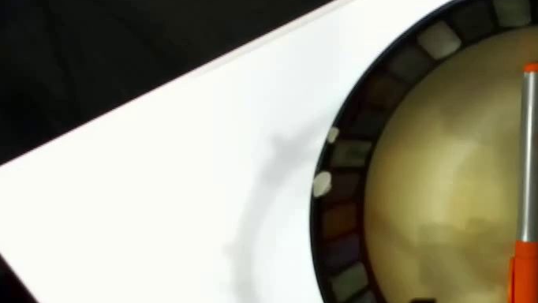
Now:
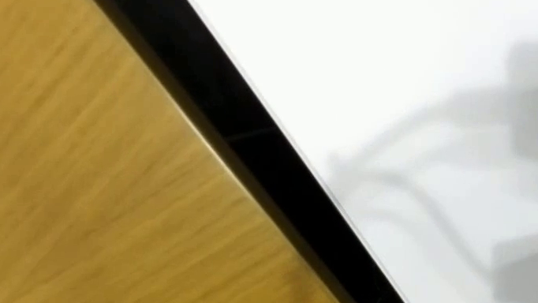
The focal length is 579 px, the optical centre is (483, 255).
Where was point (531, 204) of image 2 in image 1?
out of view
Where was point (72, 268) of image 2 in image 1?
out of view
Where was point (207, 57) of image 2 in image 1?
[26, 300]
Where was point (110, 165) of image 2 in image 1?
out of view
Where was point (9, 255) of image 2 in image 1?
out of view
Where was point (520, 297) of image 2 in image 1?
out of view
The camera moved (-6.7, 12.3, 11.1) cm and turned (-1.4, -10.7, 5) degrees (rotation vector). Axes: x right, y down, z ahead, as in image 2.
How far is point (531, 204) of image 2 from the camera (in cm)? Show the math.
Same point in image 1: out of view, so can't triangulate
Estimated depth ≈ 25.5 cm
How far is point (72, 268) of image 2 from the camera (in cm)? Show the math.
Same point in image 1: out of view, so can't triangulate
Estimated depth ≈ 29.3 cm
